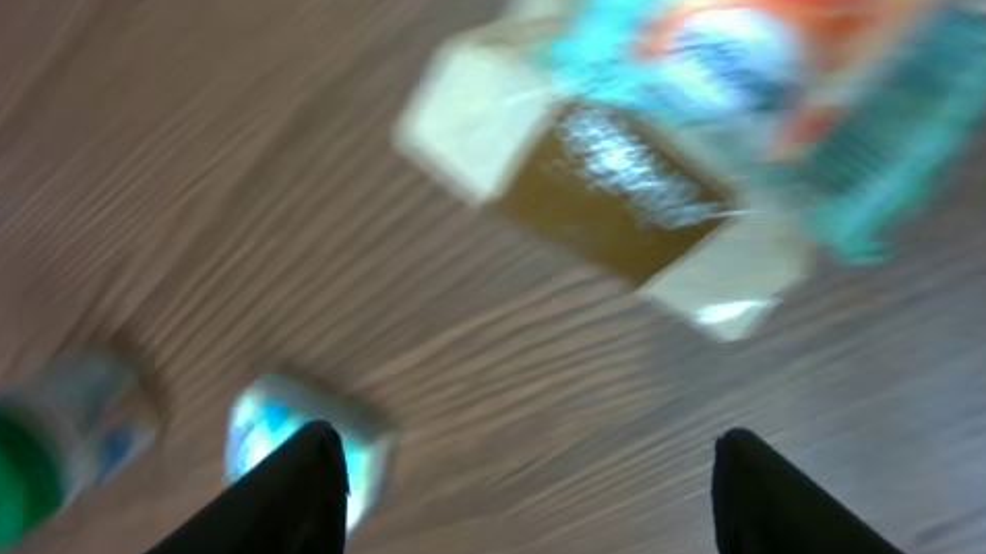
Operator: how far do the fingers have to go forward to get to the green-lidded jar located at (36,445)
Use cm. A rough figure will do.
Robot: 16
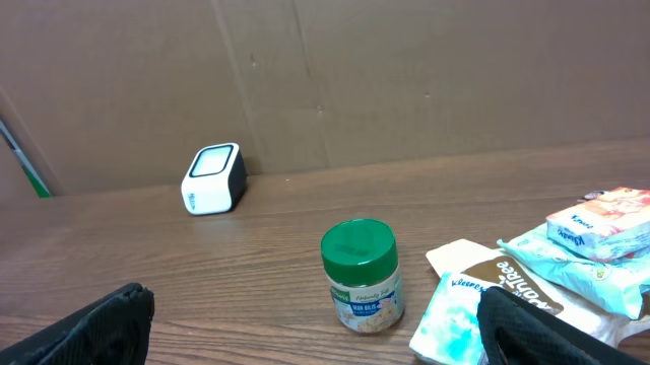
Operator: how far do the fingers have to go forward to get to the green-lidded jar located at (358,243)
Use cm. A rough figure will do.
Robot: 16
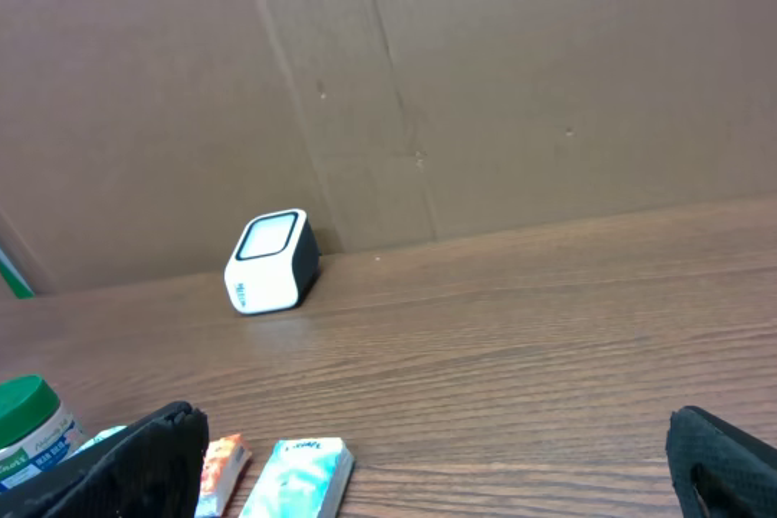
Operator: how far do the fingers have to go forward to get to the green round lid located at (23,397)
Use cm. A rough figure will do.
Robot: 17
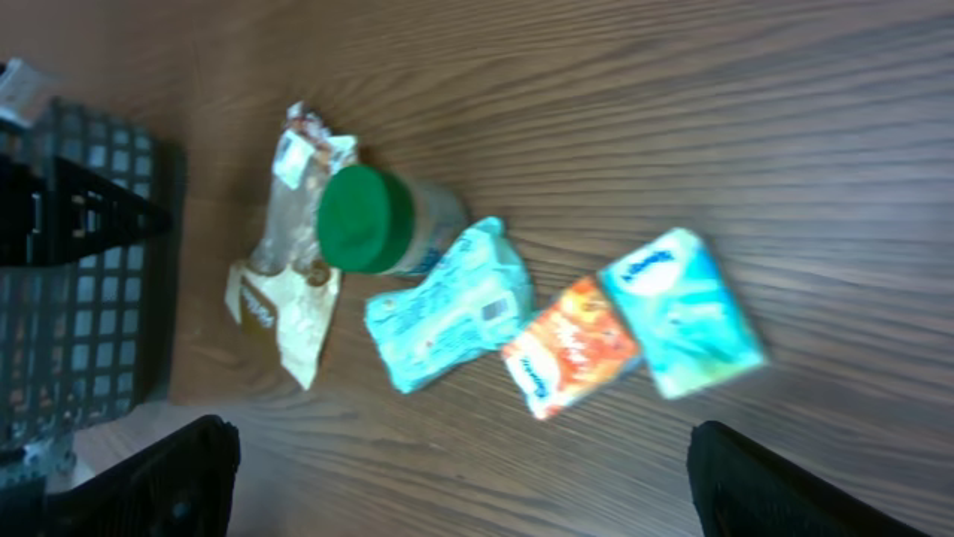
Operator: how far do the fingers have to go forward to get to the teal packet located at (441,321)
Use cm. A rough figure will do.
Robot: 21
